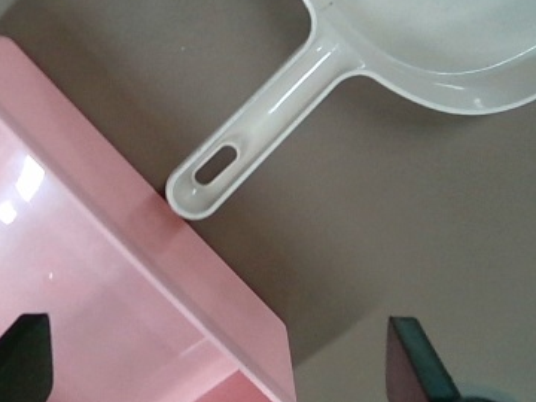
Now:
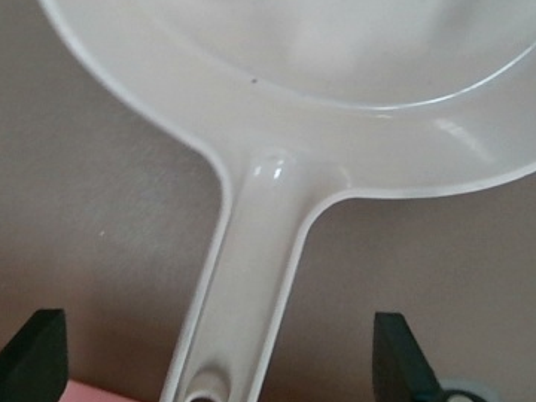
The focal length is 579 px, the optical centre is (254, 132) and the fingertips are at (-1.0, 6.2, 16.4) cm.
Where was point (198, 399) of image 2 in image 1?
[228, 147]
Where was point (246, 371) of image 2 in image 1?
[262, 151]
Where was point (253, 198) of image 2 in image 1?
[311, 59]
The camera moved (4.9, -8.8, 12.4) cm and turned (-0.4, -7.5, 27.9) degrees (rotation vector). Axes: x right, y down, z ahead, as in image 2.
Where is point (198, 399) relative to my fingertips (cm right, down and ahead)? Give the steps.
Same point in image 1: (228, 147)
Lens distortion: small
With the camera's turn undone = (228, 147) rotated by (0.4, 7.5, -27.9) degrees = (310, 135)
Disparity in y = 135 - 399 = -264 px
Pixels from centre = 135 - 132 = 3 px
Depth = (focal length · move down - pixels from centre · move ahead) / disparity = (579 · (-8.8) - 3 · 12.4) / (-264) = (-5095.2 - 37.2) / (-264) = -5132.4 / (-264) = 19.4 cm
Right of the camera = (x - centre x) · depth / focal length = (198 - 254) · 19.4 / 579 = -1.9 cm
Down from the camera = (y - centre y) · depth / focal length = (399 - 132) · 19.4 / 579 = 8.9 cm
Offset = (right, down, depth) - fingertips = (-1.9, 8.9, 19.4) - (-1.0, 6.2, 16.4) = (-0.9, 2.7, 3.0) cm
Between the fingers? no
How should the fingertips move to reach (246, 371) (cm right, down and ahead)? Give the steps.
Same point in image 1: (262, 151)
Lens distortion: small
With the camera's turn undone = (262, 151) rotated by (0.4, 7.5, -27.9) degrees = (343, 123)
Disparity in y = 123 - 371 = -248 px
Pixels from centre = 123 - 132 = -9 px
Depth = (focal length · move down - pixels from centre · move ahead) / disparity = (579 · (-8.8) - (-9) · 12.4) / (-248) = (-5095.2 - (-111.6)) / (-248) = -4983.6 / (-248) = 20.1 cm
Right of the camera = (x - centre x) · depth / focal length = (246 - 254) · 20.1 / 579 = -0.3 cm
Down from the camera = (y - centre y) · depth / focal length = (371 - 132) · 20.1 / 579 = 8.3 cm
Offset = (right, down, depth) - fingertips = (-0.3, 8.3, 20.1) - (-1.0, 6.2, 16.4) = (0.7, 2.1, 3.7) cm
Between the fingers? no
